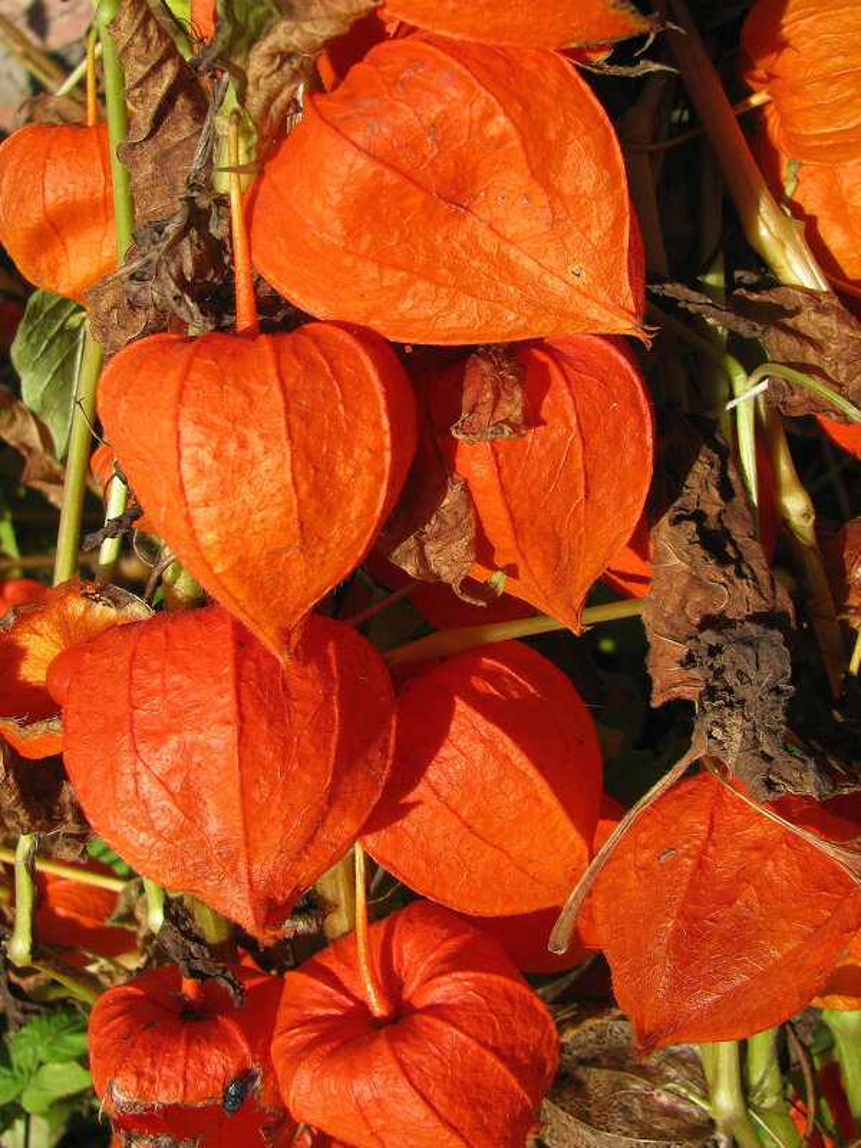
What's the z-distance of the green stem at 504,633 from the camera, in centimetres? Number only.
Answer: 24.1
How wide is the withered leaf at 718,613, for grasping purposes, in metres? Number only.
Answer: 0.021
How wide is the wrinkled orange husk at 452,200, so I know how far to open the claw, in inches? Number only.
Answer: 1.9
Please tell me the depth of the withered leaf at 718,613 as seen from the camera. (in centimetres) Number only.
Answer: 23.3
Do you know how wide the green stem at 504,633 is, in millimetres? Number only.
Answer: 3
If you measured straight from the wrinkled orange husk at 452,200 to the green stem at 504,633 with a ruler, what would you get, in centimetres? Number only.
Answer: 7.0
